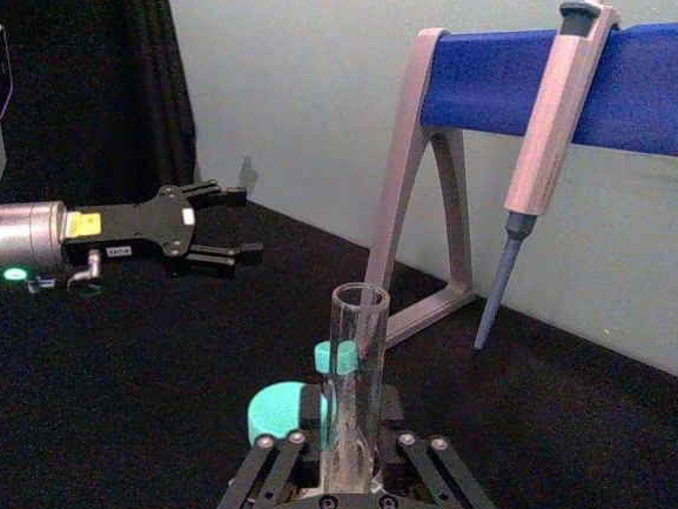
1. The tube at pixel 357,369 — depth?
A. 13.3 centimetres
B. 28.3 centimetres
A.
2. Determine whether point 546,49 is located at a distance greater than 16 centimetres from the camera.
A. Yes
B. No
A.
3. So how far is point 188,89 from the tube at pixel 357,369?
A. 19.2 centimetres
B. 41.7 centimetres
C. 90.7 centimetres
C.
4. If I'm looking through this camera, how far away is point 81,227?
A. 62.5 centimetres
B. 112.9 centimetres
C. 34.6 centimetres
C.
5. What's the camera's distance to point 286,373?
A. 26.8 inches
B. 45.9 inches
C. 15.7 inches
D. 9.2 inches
C.
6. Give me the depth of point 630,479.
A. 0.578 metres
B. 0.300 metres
B.
